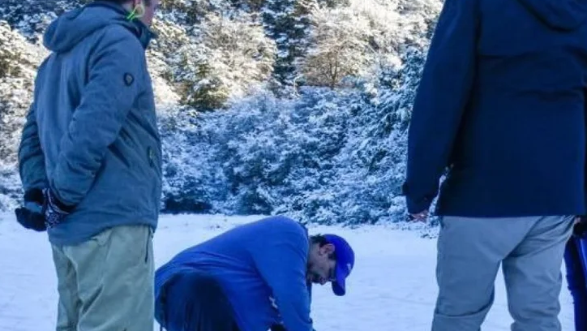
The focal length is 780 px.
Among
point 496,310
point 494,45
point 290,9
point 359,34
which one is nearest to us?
point 494,45

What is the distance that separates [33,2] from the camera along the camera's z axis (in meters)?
34.8

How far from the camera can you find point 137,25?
2.42 meters

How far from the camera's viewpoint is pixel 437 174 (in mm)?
2278

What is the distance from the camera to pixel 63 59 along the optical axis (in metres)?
2.40

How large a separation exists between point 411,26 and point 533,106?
2741 centimetres

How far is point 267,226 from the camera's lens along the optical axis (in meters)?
3.19

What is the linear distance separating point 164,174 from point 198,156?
3.13 feet

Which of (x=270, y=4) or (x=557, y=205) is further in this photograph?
(x=270, y=4)

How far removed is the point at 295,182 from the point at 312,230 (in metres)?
4.38

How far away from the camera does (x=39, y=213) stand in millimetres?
2310

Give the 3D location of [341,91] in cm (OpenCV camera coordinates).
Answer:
(127, -193, 2058)

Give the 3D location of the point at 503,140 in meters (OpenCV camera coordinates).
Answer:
(0.61, -0.07, 2.27)

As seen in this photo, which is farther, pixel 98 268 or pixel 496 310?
pixel 496 310

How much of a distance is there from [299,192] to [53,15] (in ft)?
60.4

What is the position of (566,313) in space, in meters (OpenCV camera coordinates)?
(1.82, 0.99, 5.14)

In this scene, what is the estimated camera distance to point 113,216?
2.28 m

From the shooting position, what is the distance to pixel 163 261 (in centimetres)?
798

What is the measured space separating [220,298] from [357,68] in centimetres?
1980

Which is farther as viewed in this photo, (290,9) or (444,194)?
(290,9)

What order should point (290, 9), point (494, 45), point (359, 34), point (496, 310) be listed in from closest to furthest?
point (494, 45) → point (496, 310) → point (359, 34) → point (290, 9)

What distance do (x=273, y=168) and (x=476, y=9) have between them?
1605cm

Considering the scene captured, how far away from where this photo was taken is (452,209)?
233 cm
